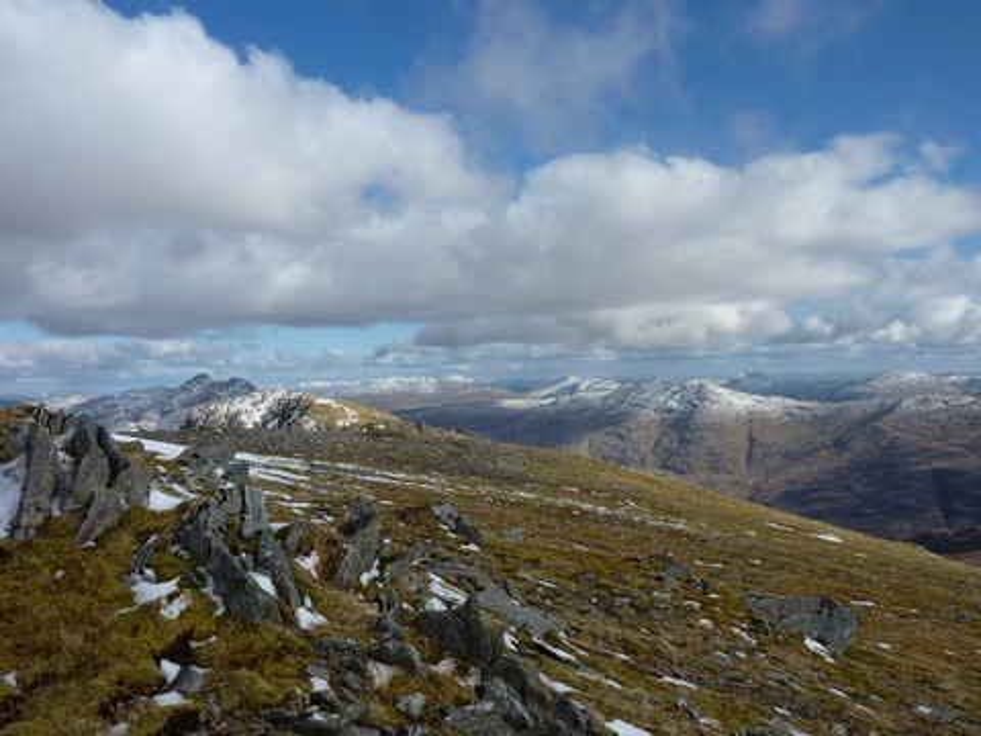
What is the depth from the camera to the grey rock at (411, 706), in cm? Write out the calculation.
Edge pixels: (395, 705), (426, 705)
Physical size across the line of sight ≈ 17.2 cm
Size in the image = 426 - 395 = 31 px
Focal length ≈ 710 px
Distance from the camera = focal length · physical size / size in the image = 710 · 17.2 / 31 = 393.9 cm
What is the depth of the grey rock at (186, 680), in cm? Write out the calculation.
Edge pixels: (170, 682), (205, 682)
Physical size across the line of sight ≈ 18.9 cm
Size in the image = 205 - 170 = 35 px
Distance from the camera = focal length · physical size / size in the image = 710 · 18.9 / 35 = 383.4 cm
